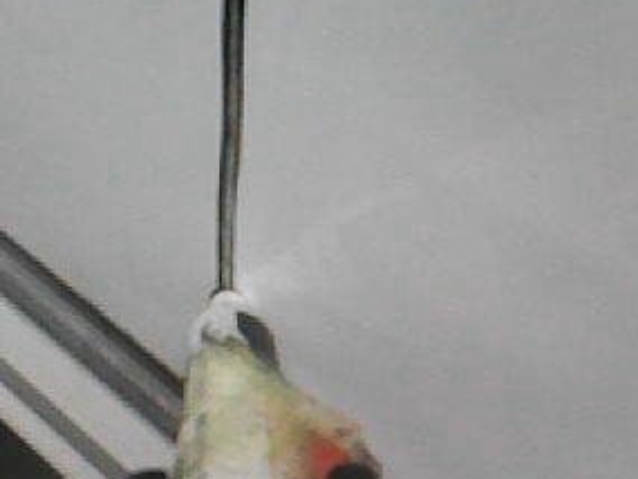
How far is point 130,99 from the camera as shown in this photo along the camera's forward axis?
19.5 cm

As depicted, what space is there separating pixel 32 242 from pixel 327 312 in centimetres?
10.0

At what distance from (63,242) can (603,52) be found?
154 mm

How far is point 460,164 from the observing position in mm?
146

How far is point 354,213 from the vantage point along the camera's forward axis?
16.7 cm

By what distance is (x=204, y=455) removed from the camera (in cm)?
11.5

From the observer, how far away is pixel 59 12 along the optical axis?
195 millimetres

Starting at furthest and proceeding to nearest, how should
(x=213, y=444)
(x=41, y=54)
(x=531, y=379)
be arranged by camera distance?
(x=41, y=54)
(x=531, y=379)
(x=213, y=444)

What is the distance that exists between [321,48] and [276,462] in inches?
2.49

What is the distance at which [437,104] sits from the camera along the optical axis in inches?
5.62

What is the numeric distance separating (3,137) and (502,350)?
0.422ft

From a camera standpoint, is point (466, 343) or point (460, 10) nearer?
point (460, 10)

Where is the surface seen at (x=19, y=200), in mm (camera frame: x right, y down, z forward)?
(-69, -9, 249)

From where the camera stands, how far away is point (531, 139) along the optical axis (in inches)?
5.32

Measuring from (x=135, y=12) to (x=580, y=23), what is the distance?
0.084 m

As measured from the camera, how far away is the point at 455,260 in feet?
0.515

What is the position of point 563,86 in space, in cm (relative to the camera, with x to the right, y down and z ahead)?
(2.8, -1.7, 12.7)

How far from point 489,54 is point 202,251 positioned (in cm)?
8.8

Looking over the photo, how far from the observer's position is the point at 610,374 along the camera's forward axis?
148 millimetres

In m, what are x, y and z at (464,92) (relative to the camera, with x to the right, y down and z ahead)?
(0.018, -0.018, 0.139)

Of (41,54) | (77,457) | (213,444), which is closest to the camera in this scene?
(213,444)

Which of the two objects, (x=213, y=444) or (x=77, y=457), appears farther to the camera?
(x=77, y=457)
